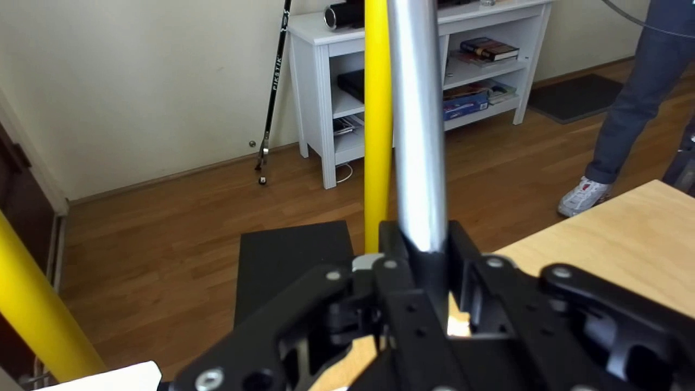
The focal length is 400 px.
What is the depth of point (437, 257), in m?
0.146
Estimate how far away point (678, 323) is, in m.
0.097
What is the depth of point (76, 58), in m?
1.406
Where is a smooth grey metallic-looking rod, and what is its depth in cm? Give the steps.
Location: (416, 64)
Edges: (393, 127), (443, 124)
Span in pixels = sqrt((443 - 393)**2 + (127 - 124)**2) = 50 px
True span ~ 1.8 cm
Distance from the camera = focal length * true span / span in pixels = 400 * 1.8 / 50 = 14.4 cm
